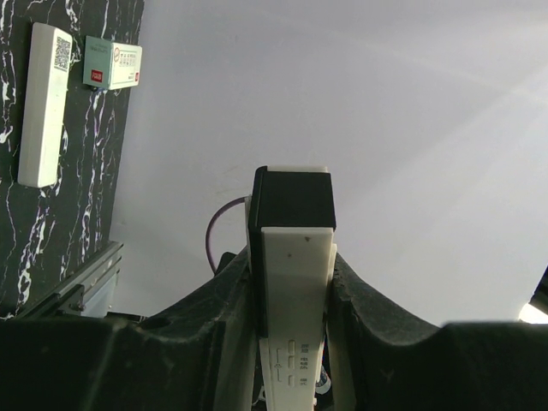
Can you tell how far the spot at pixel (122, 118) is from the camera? 636 mm
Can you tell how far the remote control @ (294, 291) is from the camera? 108 mm
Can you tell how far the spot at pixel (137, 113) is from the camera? 723 mm
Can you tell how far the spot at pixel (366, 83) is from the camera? 729 mm
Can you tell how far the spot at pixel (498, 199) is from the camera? 779 mm
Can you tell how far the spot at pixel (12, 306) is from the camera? 409 mm
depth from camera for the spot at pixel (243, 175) 756 mm
